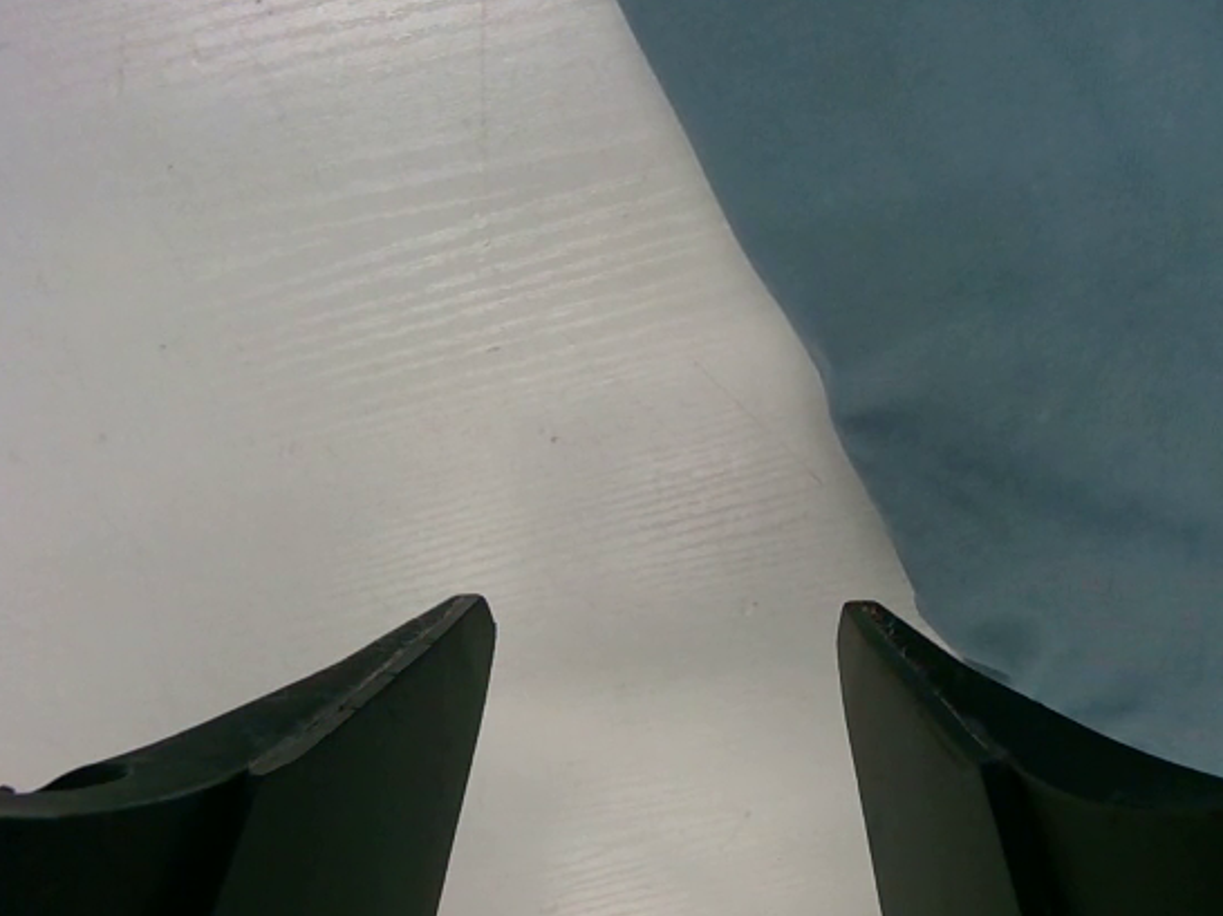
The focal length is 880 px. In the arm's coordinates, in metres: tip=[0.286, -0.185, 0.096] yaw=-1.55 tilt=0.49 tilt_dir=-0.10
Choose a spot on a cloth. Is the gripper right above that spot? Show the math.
Cloth: pixel (1080, 222)
Spot straight below the gripper: (655, 463)
Error right in the image ≈ 0.097 m
Error up in the image ≈ 0.060 m
Image right, in the arm's axes = (cos(yaw), sin(yaw)) = (cos(-1.55), sin(-1.55)) = (0.021, -1.000)
Image up, in the arm's axes = (-sin(yaw), cos(yaw)) = (1.000, 0.021)
Move = error right × image right + error up × image up = 0.097 × (0.021, -1.000) + 0.060 × (1.000, 0.021) = (0.062, -0.096) m
Goal = tip + move = (0.286, -0.185) + (0.062, -0.096) = (0.348, -0.281) m
Distance to move = √(0.062² + (-0.096)²) = 0.114 m
Lined up (within 0.02 m)? 0.114 ≥ 0.02, so no
